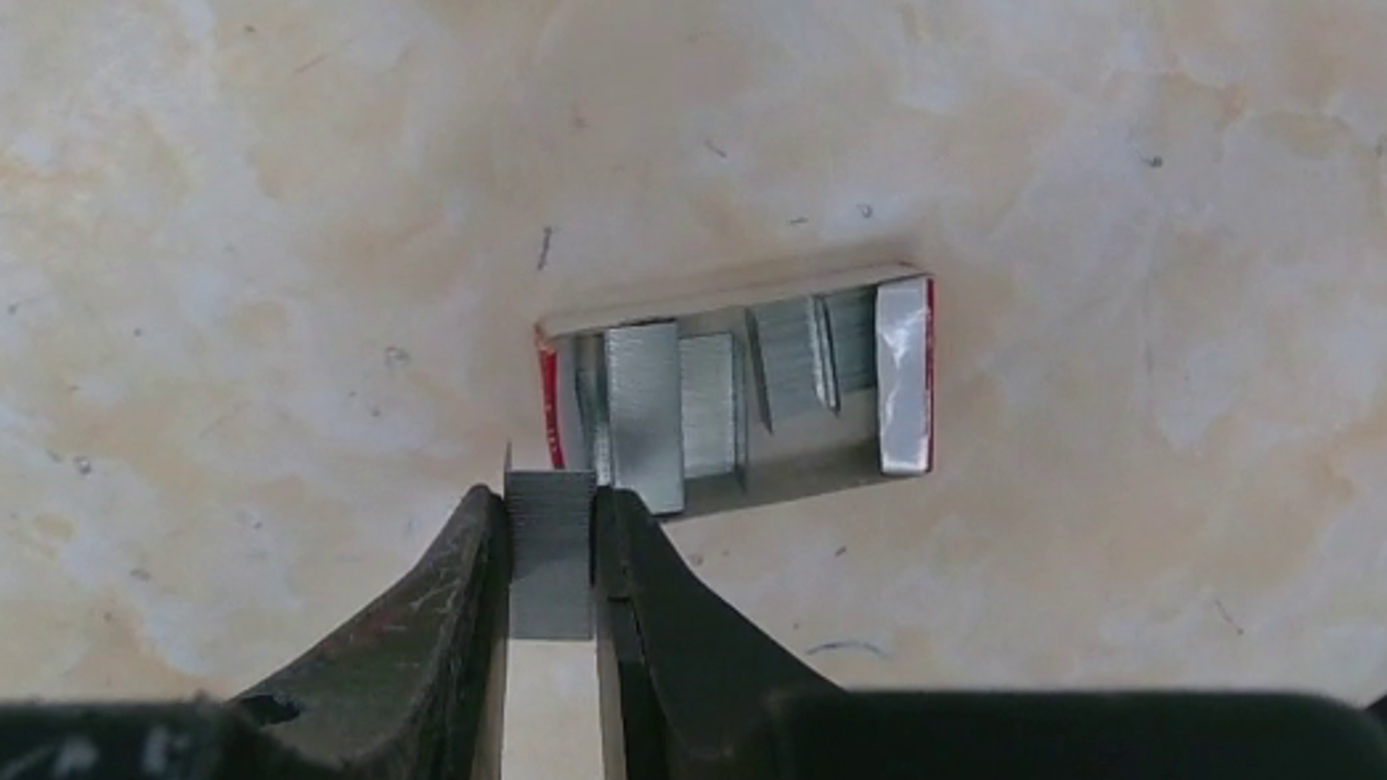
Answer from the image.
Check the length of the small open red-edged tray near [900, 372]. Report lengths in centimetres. About 6.8 centimetres, I think.
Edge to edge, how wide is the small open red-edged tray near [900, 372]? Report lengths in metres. Around 0.041 metres across.
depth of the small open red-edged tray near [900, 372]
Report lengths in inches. The depth is 7.2 inches.
